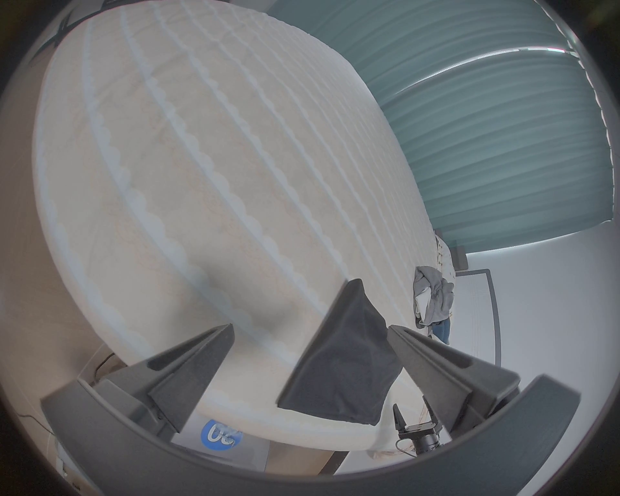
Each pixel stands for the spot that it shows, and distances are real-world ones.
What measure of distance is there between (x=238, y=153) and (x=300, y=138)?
12.6cm

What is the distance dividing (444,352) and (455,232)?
1989mm

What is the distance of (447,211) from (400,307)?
1.493 metres

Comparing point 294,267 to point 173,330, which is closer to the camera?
point 173,330

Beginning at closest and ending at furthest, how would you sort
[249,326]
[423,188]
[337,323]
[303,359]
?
[249,326], [303,359], [337,323], [423,188]

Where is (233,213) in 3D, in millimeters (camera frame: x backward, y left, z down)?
(-160, 76, -35)

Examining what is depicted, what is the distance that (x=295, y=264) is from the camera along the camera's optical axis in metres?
0.203

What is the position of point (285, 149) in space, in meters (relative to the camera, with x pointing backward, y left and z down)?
(-0.223, 0.034, -0.145)

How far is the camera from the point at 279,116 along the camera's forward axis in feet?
0.739

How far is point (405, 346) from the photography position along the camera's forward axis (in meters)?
0.070

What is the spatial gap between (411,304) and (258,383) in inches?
21.12

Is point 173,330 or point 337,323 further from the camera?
point 337,323

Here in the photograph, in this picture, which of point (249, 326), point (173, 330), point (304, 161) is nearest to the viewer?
point (173, 330)

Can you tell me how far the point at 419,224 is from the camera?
78.5 centimetres

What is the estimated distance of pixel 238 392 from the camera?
0.125 metres

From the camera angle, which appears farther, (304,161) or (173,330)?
(304,161)

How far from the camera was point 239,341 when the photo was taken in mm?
139

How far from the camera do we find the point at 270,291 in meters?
0.173

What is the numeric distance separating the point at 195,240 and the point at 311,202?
0.532 ft

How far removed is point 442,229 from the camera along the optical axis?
146.3 centimetres

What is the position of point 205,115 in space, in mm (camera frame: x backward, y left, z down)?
(-145, 121, -156)

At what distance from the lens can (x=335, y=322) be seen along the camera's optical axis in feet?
0.697

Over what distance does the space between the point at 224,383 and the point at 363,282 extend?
26.3 cm
